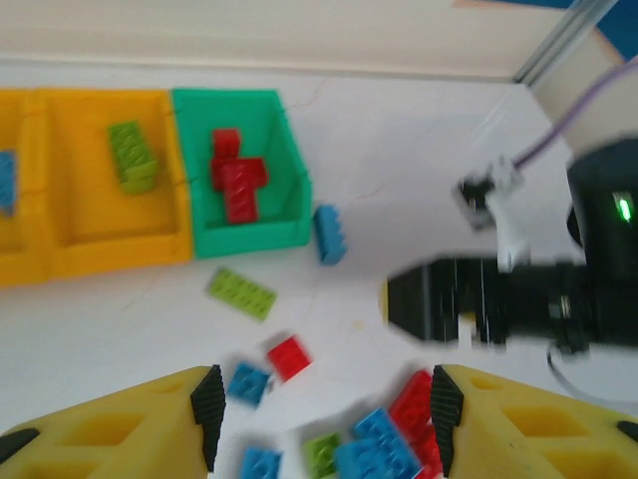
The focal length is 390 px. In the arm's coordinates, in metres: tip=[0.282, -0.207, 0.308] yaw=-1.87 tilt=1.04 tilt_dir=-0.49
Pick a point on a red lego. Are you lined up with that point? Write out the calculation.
Red lego: pixel (289, 358)
Going straight down, the gripper lands at: (226, 455)
Error right in the picture ≈ 0.048 m
Error up in the picture ≈ 0.081 m
Picture right, in the arm's axes = (cos(yaw), sin(yaw)) = (cos(-1.87), sin(-1.87)) = (-0.295, -0.956)
Picture up, in the arm's axes = (-sin(yaw), cos(yaw)) = (0.956, -0.295)
Move = error right · picture right + error up · picture up = 0.048 · (-0.295, -0.956) + 0.081 · (0.956, -0.295) = (0.063, -0.070) m
New position = tip + move = (0.282, -0.207) + (0.063, -0.070) = (0.345, -0.277) m
Distance to move = √(0.063² + (-0.070)²) = 0.094 m
Lined up (within 0.02 m)? 0.094 ≥ 0.02, so no
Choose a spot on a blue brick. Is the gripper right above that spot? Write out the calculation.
Blue brick: pixel (331, 241)
Going straight down, the gripper lands at: (226, 455)
Error right in the picture ≈ 0.088 m
Error up in the picture ≈ 0.207 m
Picture right, in the arm's axes = (cos(yaw), sin(yaw)) = (cos(-1.87), sin(-1.87)) = (-0.295, -0.956)
Picture up, in the arm's axes = (-sin(yaw), cos(yaw)) = (0.956, -0.295)
Move = error right · picture right + error up · picture up = 0.088 · (-0.295, -0.956) + 0.207 · (0.956, -0.295) = (0.172, -0.145) m
New position = tip + move = (0.282, -0.207) + (0.172, -0.145) = (0.454, -0.352) m
Distance to move = √(0.172² + (-0.145)²) = 0.225 m
Lined up (within 0.02 m)? 0.225 ≥ 0.02, so no
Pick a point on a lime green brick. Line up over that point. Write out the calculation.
Lime green brick: pixel (231, 288)
Going straight down, the gripper lands at: (226, 455)
Error right in the picture ≈ -0.012 m
Error up in the picture ≈ 0.148 m
Picture right, in the arm's axes = (cos(yaw), sin(yaw)) = (cos(-1.87), sin(-1.87)) = (-0.295, -0.956)
Picture up, in the arm's axes = (-sin(yaw), cos(yaw)) = (0.956, -0.295)
Move = error right · picture right + error up · picture up = -0.012 · (-0.295, -0.956) + 0.148 · (0.956, -0.295) = (0.145, -0.032) m
New position = tip + move = (0.282, -0.207) + (0.145, -0.032) = (0.427, -0.239) m
Distance to move = √(0.145² + (-0.032)²) = 0.148 m
Lined up before moving (within 0.02 m)? 0.148 ≥ 0.02, so no
